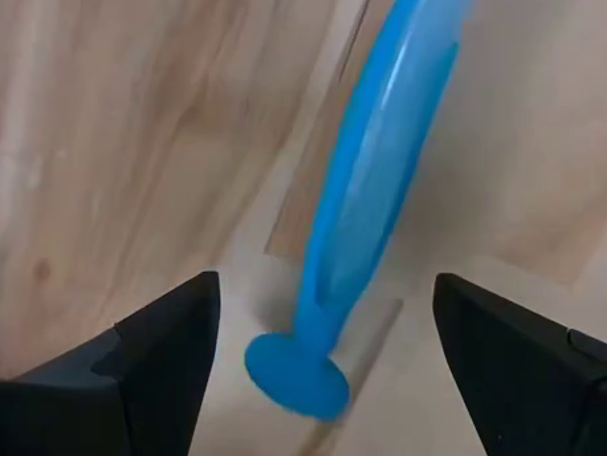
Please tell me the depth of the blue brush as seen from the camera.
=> 10.9 cm.
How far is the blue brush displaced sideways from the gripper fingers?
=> 1.0 cm to the left to line up with the blue brush.
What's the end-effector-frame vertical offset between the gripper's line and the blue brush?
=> That's 1.8 cm down, gripper frame.
